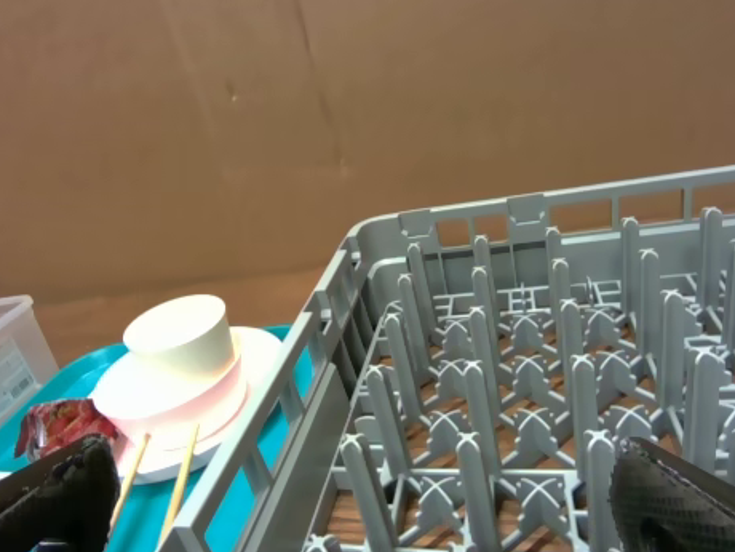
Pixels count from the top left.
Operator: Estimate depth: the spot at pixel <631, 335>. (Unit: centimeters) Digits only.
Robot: 39.8
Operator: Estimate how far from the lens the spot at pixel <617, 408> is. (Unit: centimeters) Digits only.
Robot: 29.4
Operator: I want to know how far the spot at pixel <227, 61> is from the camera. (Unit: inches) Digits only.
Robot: 22.1
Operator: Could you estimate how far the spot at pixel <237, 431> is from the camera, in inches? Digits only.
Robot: 9.6
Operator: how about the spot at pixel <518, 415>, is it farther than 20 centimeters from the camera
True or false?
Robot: true
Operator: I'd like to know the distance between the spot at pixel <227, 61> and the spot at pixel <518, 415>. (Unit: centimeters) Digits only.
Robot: 47.0
